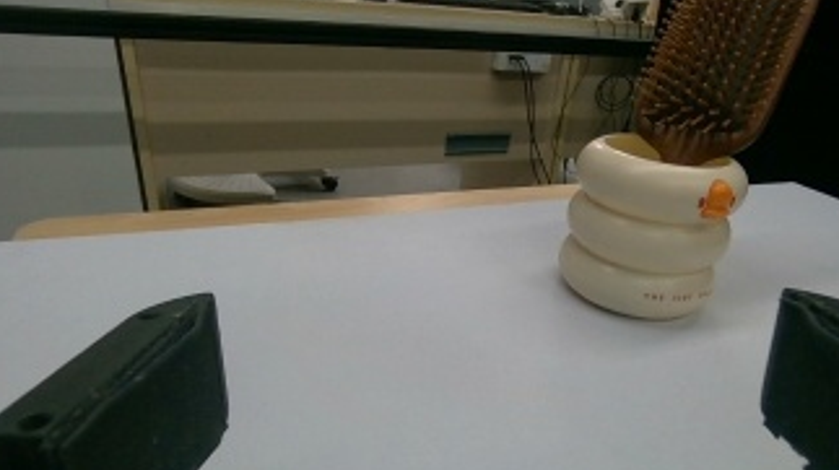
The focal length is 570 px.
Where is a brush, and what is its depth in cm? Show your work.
Position in the image: (733, 27)
Endpoints: (660, 36), (780, 85)
Size in pixels = √((780 − 660)² + (85 − 36)²) = 130 px
True size ≈ 7.9 cm
Depth = focal length × true size ÷ size in pixels = 570 × 7.9 ÷ 130 = 34.6 cm
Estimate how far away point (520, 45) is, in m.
1.252
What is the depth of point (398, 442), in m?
0.249
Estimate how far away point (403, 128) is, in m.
1.559
